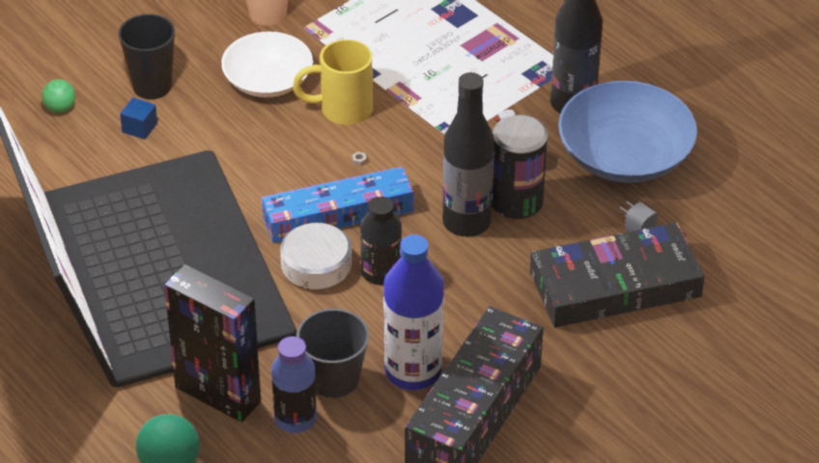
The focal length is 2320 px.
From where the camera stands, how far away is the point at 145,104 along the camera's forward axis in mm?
2954

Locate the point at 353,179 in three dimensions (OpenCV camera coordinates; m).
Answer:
(-0.068, -0.064, 2.857)

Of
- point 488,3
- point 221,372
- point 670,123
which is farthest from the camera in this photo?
point 488,3

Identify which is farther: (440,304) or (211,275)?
(211,275)

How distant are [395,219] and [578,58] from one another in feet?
1.179

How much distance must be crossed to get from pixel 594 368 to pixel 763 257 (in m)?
0.281

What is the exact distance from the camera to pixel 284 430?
2.625m

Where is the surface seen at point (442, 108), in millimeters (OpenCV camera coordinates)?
(43, -159, 3001)

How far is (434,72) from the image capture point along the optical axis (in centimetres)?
304.9

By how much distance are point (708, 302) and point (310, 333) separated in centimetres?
48.4

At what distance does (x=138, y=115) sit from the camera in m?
2.941

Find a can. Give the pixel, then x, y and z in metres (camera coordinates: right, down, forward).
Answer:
(316, 256), at (-0.111, 0.029, 2.768)

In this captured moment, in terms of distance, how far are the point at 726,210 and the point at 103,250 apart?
0.767 meters

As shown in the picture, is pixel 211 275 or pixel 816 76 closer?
pixel 211 275

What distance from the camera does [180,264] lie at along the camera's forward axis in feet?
9.146

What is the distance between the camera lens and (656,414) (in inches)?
104.12

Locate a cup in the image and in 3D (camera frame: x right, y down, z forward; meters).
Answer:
(335,349), at (-0.086, 0.137, 2.686)

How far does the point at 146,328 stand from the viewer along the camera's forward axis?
106.93 inches

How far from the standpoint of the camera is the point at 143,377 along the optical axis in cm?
267.1
